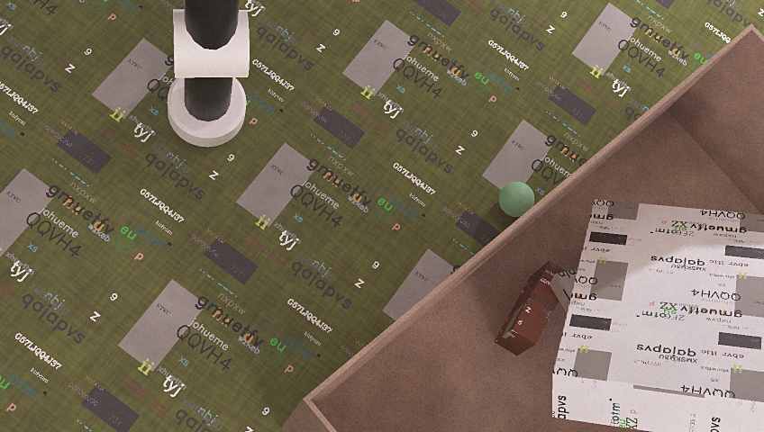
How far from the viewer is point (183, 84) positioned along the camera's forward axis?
124.6 centimetres

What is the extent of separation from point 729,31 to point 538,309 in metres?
0.48

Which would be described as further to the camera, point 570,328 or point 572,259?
point 572,259

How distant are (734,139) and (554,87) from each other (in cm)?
21.5

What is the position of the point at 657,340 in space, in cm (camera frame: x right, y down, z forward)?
(25.3, 11.5, 105.4)

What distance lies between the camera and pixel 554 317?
1273 mm

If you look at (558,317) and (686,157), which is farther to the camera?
(686,157)

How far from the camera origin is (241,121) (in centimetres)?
125.9

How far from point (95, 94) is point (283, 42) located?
0.22 m

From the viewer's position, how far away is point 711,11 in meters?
1.43

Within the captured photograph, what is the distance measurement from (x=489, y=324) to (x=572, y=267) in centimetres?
12.0

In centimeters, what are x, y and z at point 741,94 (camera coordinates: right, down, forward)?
(39.1, -13.3, 124.7)

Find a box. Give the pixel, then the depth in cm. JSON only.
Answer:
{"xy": [530, 311], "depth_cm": 119.4}

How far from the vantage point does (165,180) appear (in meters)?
1.25

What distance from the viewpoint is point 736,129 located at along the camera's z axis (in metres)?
1.29

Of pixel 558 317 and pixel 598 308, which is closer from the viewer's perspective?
pixel 598 308

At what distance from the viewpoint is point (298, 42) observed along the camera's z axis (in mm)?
1322

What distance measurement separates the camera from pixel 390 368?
1.23 metres
